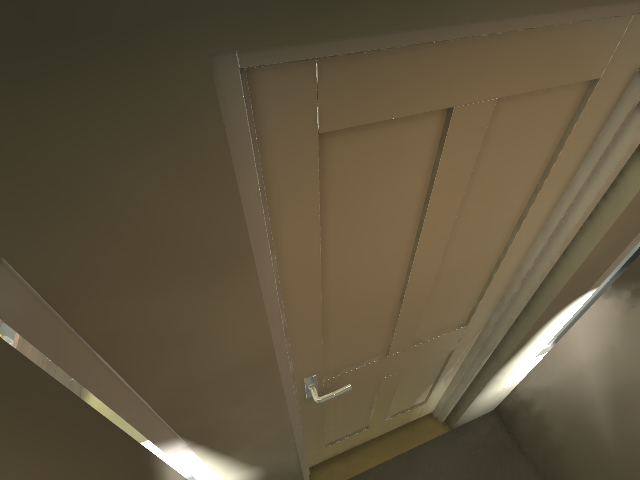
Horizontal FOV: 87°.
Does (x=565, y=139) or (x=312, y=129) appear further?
(x=565, y=139)

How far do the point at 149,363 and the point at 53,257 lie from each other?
0.24 m

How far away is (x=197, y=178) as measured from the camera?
350 millimetres

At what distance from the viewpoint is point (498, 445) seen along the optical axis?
1.85 meters

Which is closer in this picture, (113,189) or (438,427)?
(113,189)

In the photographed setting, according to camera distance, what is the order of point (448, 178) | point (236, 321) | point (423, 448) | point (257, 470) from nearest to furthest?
point (236, 321), point (448, 178), point (257, 470), point (423, 448)

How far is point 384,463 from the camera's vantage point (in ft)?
5.90

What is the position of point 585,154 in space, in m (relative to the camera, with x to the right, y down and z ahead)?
(0.620, -0.200, 0.792)

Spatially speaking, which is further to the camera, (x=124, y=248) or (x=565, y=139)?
(x=565, y=139)

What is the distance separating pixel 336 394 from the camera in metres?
1.05

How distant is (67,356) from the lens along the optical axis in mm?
450

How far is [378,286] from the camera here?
2.858ft

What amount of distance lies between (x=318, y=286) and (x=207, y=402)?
0.32m

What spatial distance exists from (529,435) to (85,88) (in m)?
2.25

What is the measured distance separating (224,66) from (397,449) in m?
2.06

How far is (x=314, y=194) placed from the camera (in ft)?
1.89

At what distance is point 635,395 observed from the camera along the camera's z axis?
1.18 metres

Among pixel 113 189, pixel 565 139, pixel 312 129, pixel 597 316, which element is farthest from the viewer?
pixel 597 316

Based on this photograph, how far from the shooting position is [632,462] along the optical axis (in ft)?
4.11

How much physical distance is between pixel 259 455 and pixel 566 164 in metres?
1.12

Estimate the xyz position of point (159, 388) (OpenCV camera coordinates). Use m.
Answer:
(-0.273, 0.253, 0.578)

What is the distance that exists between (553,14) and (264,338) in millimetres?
631

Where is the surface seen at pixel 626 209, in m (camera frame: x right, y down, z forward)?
(0.715, -0.071, 0.791)
